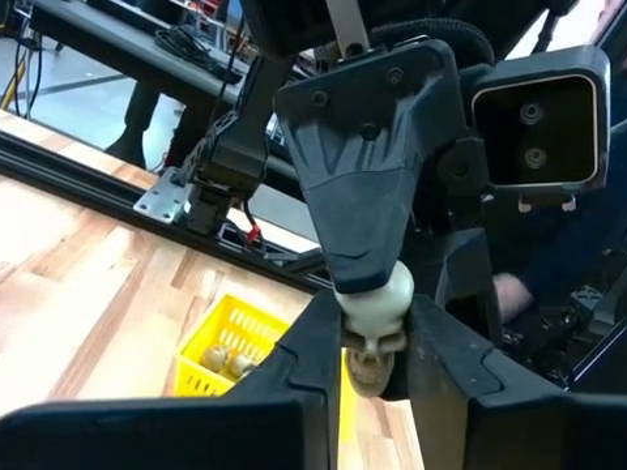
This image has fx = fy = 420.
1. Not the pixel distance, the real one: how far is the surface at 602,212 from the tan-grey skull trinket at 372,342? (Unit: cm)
66.8
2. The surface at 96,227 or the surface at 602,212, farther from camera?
surface at 602,212
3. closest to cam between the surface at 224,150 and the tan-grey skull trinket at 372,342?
tan-grey skull trinket at 372,342
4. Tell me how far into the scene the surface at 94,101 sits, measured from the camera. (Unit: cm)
316.3
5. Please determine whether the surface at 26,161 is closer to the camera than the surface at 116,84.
Yes
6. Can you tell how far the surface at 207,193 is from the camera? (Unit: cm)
55.4
